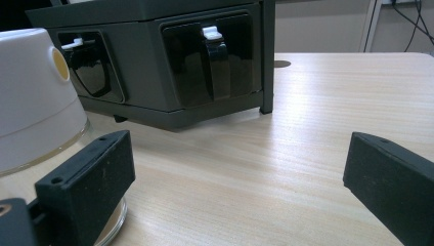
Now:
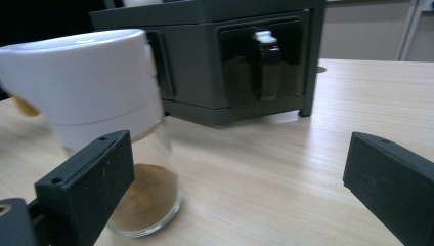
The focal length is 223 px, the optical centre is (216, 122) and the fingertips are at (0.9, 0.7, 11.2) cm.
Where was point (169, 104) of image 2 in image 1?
[124, 108]
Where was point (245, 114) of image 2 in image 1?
[202, 114]
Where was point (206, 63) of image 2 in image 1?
[153, 63]
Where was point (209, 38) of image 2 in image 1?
[153, 36]
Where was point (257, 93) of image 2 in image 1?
[210, 93]
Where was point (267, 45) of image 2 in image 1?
[213, 42]
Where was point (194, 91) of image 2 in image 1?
[147, 94]
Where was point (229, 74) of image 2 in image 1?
[180, 73]
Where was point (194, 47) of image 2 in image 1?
[140, 47]
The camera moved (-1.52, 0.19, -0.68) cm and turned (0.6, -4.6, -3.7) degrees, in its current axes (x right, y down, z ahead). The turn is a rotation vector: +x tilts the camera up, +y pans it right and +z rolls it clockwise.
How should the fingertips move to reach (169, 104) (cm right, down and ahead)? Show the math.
In image 1: (124, 108)
Lens distortion: small
Corrected for the turn = (124, 108) rotated by (-0.6, 4.6, 3.7) degrees = (145, 106)
Disparity in x = 145 - 169 = -24 px
Pixels from centre = 145 - 216 = -71 px
Depth = (focal length · move right - pixels from centre · move ahead) / disparity = (223 · (-1.52) - (-71) · (-0.68)) / (-24) = (-338.96 - 48.28) / (-24) = -387.24 / (-24) = 16.1 cm
Right of the camera = (x - centre x) · depth / focal length = (169 - 216) · 16.1 / 223 = -3.4 cm
Down from the camera = (y - centre y) · depth / focal length = (104 - 122) · 16.1 / 223 = -1.3 cm
From the fingertips = (right, down, depth) - fingertips = (-3.4, -1.3, 16.1) - (0.9, 0.7, 11.2) = (-4.3, -2.0, 4.9) cm
Would the fingertips close on that exact spot? no
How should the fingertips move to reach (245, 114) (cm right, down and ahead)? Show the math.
In image 1: (202, 114)
Lens distortion: small
Corrected for the turn = (202, 114) rotated by (-0.6, 4.6, 3.7) degrees = (220, 116)
Disparity in x = 220 - 245 = -25 px
Pixels from centre = 220 - 216 = 4 px
Depth = (focal length · move right - pixels from centre · move ahead) / disparity = (223 · (-1.52) - 4 · (-0.68)) / (-25) = (-338.96 - (-2.72)) / (-25) = -336.24 / (-25) = 13.4 cm
Right of the camera = (x - centre x) · depth / focal length = (245 - 216) · 13.4 / 223 = 1.7 cm
Down from the camera = (y - centre y) · depth / focal length = (114 - 122) · 13.4 / 223 = -0.5 cm
From the fingertips = (right, down, depth) - fingertips = (1.7, -0.5, 13.4) - (0.9, 0.7, 11.2) = (0.8, -1.2, 2.2) cm
Would the fingertips close on that exact spot? no
